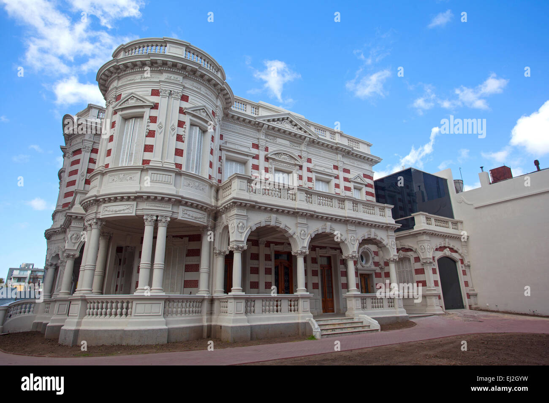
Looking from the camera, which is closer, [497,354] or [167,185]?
[497,354]

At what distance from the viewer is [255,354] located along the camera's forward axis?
30.1ft

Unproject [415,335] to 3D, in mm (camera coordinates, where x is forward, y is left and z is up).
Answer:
(12586, -5446, -5185)

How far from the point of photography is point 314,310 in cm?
1820

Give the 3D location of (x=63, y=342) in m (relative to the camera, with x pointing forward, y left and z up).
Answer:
(12.04, 7.76, -5.19)

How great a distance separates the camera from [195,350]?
10555 millimetres

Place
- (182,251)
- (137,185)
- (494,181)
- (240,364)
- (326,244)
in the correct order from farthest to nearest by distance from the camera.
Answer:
(494,181)
(326,244)
(182,251)
(137,185)
(240,364)

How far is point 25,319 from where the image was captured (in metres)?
17.3

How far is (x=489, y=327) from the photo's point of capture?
596 inches

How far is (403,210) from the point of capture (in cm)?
2503

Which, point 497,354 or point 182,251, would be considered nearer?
point 497,354

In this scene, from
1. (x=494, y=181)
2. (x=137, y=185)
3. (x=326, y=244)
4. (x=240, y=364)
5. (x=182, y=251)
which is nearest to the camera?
(x=240, y=364)

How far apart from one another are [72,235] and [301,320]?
12.5 metres

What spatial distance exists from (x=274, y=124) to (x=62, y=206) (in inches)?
527

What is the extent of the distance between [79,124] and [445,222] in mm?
24965

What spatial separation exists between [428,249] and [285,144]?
11.4 metres

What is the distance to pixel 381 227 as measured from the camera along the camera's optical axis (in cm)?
1795

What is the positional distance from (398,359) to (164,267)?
33.6ft

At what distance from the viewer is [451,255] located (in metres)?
22.2

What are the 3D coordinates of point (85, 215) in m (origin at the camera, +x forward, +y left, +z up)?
(15.34, 8.88, -0.66)

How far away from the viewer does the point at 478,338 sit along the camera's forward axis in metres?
11.8

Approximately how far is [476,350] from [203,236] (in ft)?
35.0
